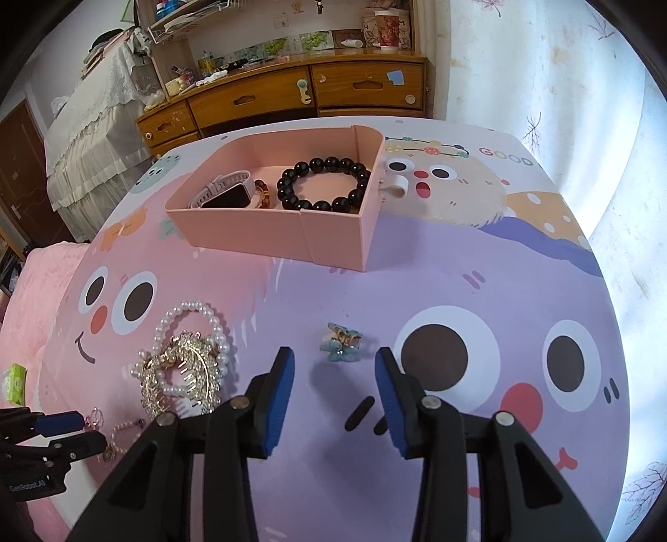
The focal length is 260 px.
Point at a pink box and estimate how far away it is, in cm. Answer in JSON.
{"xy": [334, 239], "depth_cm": 15.2}
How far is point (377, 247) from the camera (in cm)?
18.1
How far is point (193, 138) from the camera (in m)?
0.798
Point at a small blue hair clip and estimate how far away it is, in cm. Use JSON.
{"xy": [344, 343], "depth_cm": 13.5}
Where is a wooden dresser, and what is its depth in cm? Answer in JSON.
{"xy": [341, 81], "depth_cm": 58.3}
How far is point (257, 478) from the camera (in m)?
0.107
